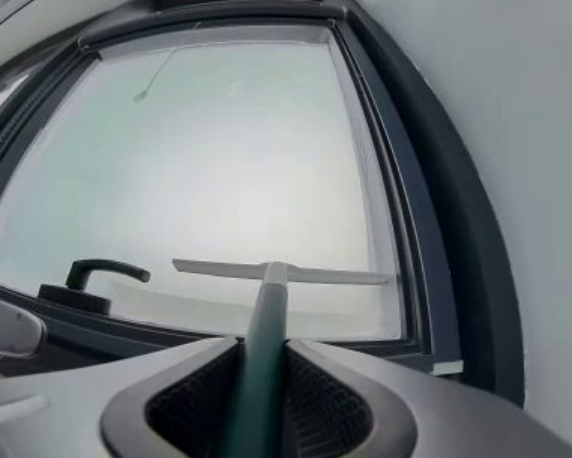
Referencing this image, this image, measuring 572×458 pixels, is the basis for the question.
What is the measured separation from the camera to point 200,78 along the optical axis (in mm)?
448

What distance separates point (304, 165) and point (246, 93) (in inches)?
8.73

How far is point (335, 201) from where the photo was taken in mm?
315

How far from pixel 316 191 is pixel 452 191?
0.567 ft

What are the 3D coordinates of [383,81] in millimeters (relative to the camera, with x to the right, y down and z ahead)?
(164, -243, 329)

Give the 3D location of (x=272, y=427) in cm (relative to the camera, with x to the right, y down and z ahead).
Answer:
(-0.4, 7.1, 6.6)

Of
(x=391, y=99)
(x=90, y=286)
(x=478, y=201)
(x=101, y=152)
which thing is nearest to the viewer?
(x=478, y=201)

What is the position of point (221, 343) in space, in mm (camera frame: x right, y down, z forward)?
(-28, 50, 91)

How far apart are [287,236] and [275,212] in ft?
0.124

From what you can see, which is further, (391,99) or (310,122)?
(310,122)

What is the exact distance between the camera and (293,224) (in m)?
0.295

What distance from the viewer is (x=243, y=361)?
0.093 meters

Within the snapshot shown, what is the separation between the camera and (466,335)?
0.159 metres

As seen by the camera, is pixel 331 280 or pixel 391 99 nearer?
pixel 331 280

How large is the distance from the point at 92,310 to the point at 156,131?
1.058 feet

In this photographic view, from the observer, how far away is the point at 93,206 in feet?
0.946

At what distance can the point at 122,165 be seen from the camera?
0.326m

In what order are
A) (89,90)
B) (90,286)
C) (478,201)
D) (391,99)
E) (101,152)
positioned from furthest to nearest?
(89,90)
(101,152)
(391,99)
(90,286)
(478,201)

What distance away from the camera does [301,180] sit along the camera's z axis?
328 millimetres

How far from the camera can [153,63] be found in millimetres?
493

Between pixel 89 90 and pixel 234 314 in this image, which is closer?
pixel 234 314

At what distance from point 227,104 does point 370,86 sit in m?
0.260

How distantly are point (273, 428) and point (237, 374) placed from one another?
0.029 metres
